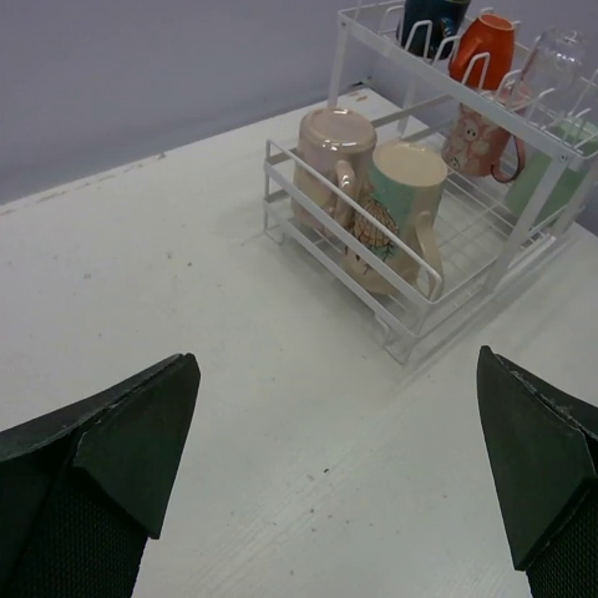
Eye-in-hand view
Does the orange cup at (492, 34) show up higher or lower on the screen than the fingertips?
Higher

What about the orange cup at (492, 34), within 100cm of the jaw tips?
Yes

